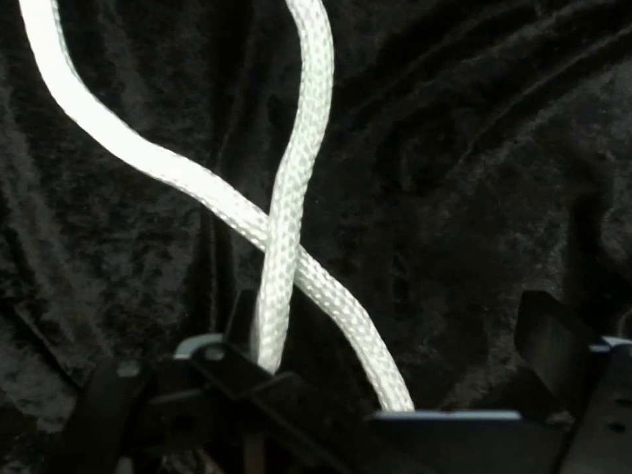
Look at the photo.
(1) How far is the surface at 246,175 located from the surface at 582,301, in cm? Just the number.
Solution: 15.9
(2) Is the surface at 151,195 more distant from the camera than 10 centimeters? Yes or no?
Solution: yes
(3) From the camera, how far is the surface at 582,301, in cm? Just the number.
Solution: 21.8
(4) Please give distance of the surface at 151,195 from the surface at 420,234. Report lengths in cm. Just the number.
Solution: 12.2
